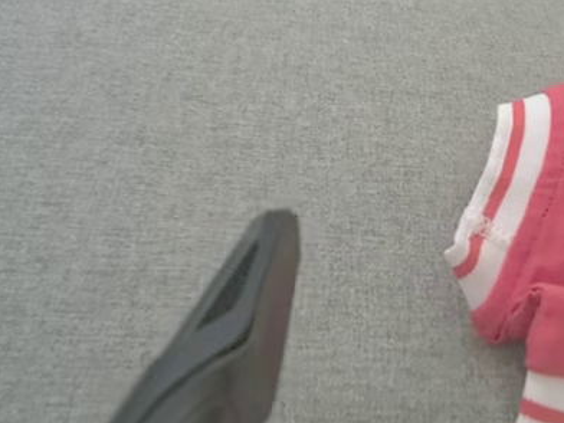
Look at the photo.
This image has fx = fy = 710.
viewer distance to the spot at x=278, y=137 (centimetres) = 23
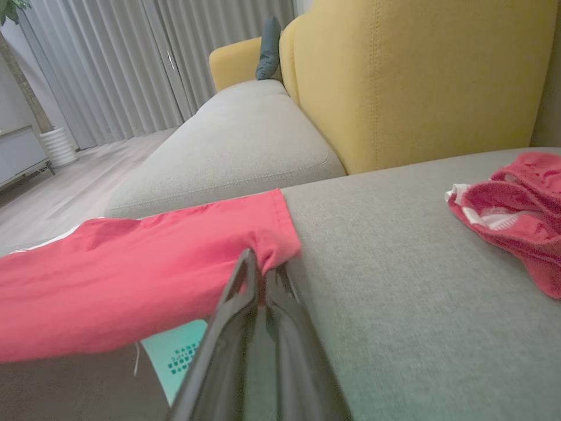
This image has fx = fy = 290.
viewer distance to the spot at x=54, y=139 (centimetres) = 291
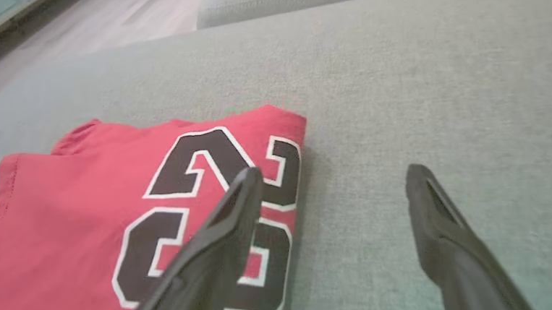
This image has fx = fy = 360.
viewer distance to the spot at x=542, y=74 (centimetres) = 19
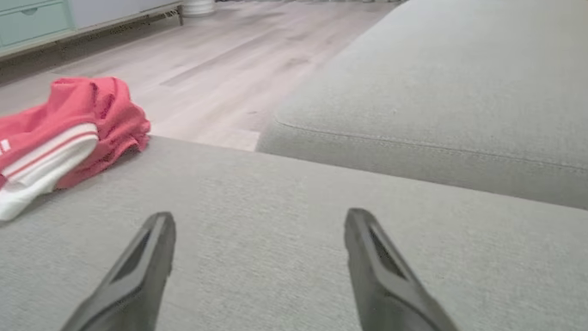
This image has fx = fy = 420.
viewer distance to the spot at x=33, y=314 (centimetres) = 23
